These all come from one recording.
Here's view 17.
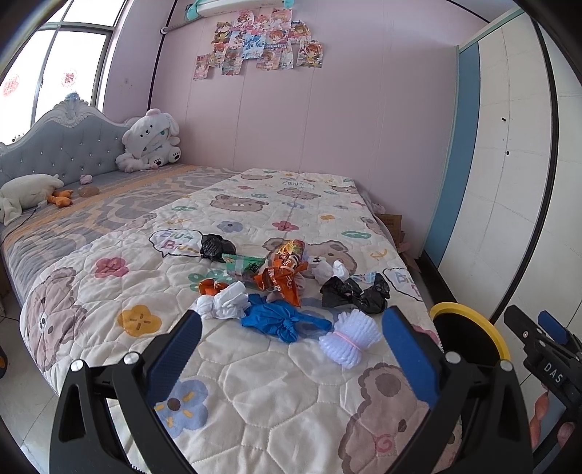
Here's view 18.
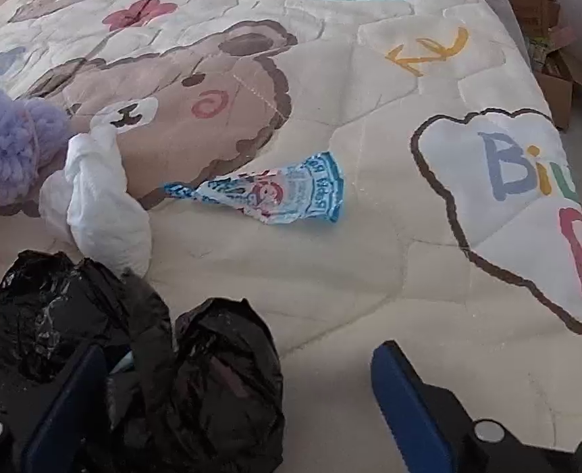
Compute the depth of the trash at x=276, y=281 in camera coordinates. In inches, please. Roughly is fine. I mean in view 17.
14 in
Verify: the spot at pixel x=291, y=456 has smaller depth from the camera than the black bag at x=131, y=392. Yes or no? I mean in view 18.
no
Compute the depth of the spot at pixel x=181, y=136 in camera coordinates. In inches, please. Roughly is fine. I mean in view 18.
8 in
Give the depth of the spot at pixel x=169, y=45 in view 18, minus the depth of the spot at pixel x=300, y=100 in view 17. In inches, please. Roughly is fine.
-49 in
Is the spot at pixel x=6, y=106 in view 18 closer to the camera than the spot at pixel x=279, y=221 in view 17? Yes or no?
yes
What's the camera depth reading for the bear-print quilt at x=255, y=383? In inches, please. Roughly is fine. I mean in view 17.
9 in
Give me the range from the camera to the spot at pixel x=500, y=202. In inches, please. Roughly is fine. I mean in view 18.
7 in
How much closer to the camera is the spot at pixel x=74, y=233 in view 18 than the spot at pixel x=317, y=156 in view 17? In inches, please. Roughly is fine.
62 in
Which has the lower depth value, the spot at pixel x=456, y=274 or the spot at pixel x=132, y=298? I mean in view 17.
the spot at pixel x=132, y=298
